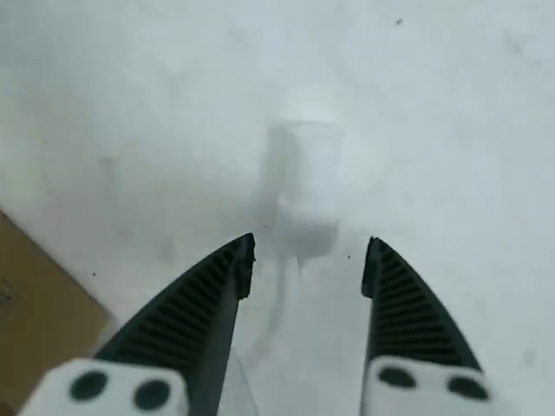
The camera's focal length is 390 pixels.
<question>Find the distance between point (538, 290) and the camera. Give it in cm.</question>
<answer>The camera is separated from point (538, 290) by 17.0 cm.</answer>
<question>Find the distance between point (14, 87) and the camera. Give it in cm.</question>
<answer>The camera is separated from point (14, 87) by 13.2 cm.</answer>
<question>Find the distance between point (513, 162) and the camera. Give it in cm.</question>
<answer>The camera is separated from point (513, 162) by 14.2 cm.</answer>
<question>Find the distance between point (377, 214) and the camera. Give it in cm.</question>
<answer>The camera is separated from point (377, 214) by 15.3 cm.</answer>
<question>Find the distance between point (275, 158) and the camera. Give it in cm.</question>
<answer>The camera is separated from point (275, 158) by 14.2 cm.</answer>
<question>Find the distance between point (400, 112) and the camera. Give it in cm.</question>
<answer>The camera is separated from point (400, 112) by 13.4 cm.</answer>
